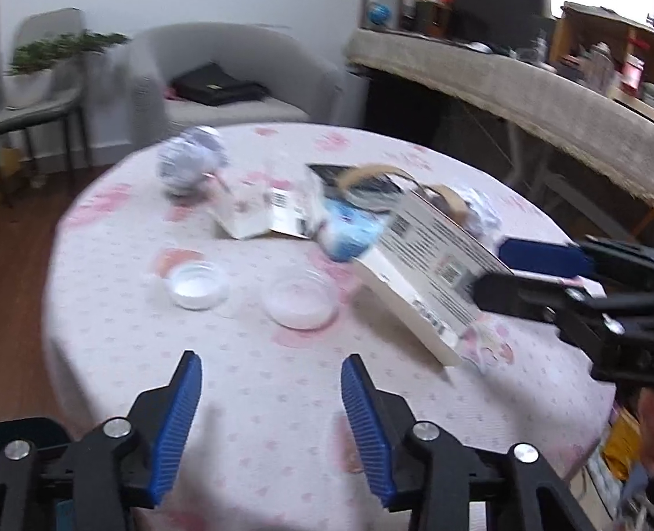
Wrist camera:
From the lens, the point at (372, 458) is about 8.1 centimeters away.
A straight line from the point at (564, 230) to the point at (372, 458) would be 126.3 centimeters long.
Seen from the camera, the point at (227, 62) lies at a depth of 129.6 centimeters.
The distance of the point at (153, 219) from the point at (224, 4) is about 154.9 centimeters.
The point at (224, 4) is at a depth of 124.1 centimeters.
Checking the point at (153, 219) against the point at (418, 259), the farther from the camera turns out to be the point at (153, 219).
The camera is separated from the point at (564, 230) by 103.0 centimeters.
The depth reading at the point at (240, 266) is 21.2 centimeters.
